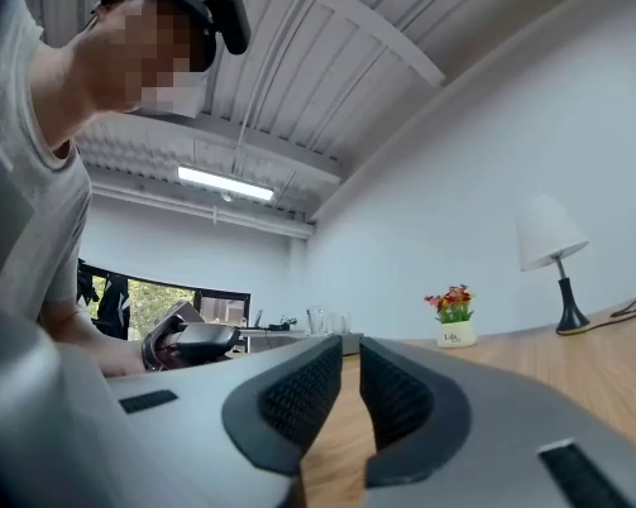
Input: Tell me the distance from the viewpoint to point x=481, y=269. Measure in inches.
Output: 36.4 inches.
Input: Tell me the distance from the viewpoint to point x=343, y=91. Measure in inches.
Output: 62.6 inches.
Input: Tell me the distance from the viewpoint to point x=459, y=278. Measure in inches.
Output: 41.5 inches.
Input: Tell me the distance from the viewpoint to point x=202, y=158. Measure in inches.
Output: 100.4 inches.
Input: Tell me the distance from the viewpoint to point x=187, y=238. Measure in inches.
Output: 128.4 inches.
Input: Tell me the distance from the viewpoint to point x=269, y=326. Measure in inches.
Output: 96.3 inches.
